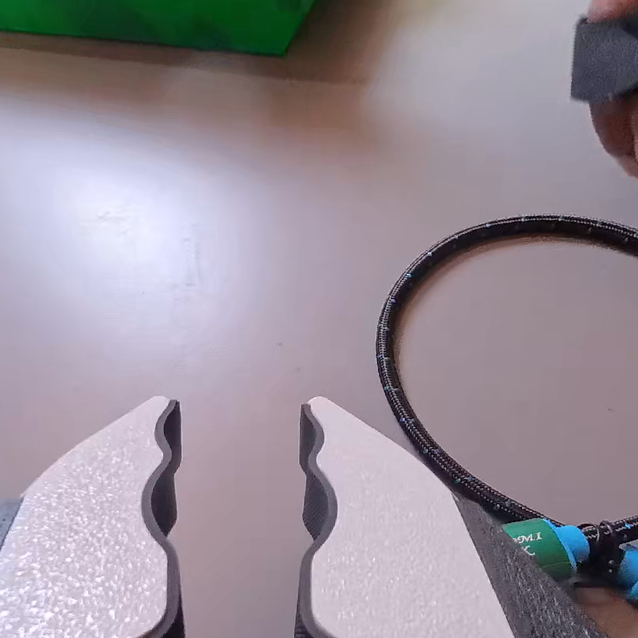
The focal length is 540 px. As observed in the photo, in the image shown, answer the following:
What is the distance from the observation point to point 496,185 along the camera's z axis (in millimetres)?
273

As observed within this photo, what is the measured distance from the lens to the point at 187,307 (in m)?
0.24

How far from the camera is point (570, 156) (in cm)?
28.0

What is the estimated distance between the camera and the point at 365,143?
29.8cm

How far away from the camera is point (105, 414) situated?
0.21 metres

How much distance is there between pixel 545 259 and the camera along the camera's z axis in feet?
0.81

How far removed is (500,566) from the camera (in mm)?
79
